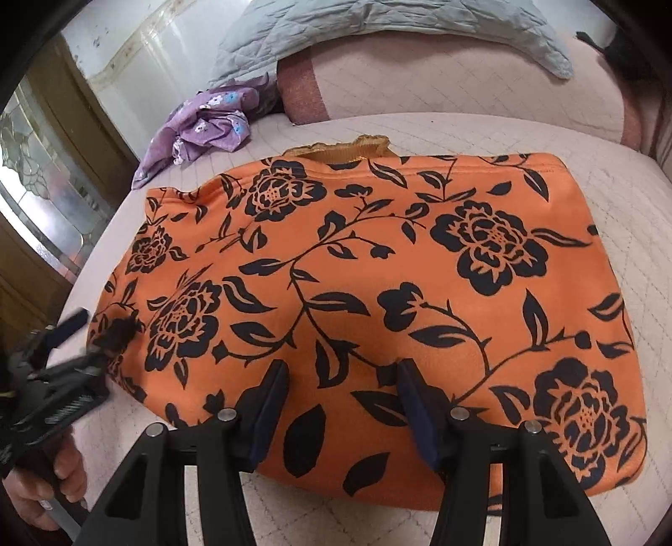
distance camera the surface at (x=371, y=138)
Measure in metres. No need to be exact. 0.22 m from the camera.
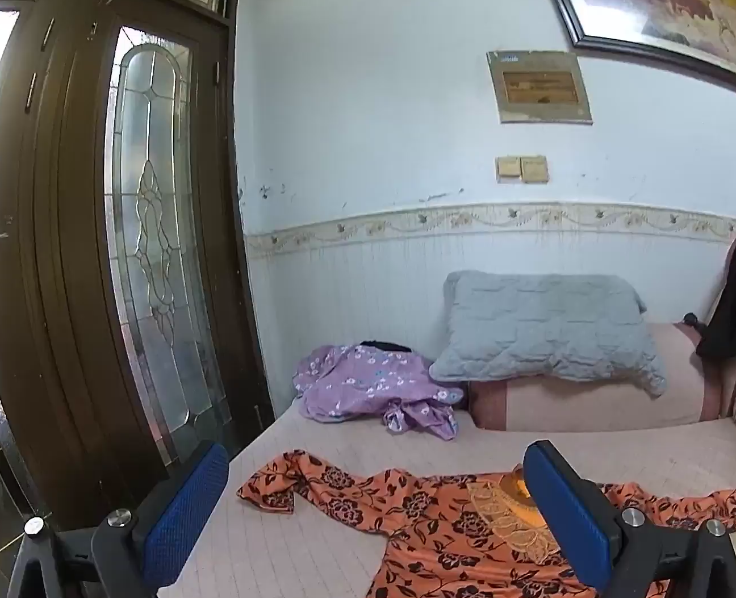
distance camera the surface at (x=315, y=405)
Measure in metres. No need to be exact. 0.95 m from the camera.
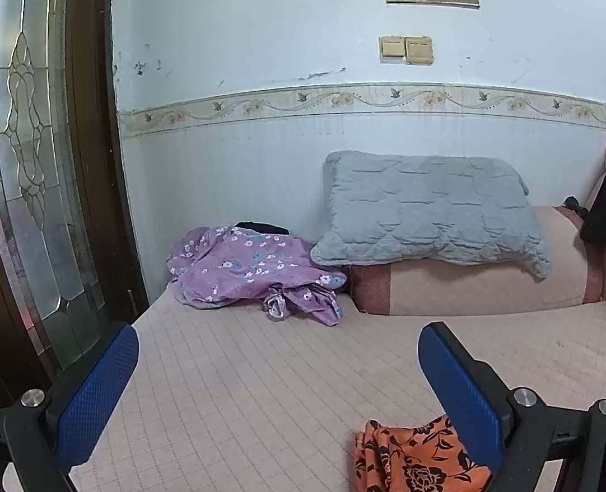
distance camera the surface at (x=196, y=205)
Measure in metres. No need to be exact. 1.25 m from the camera.
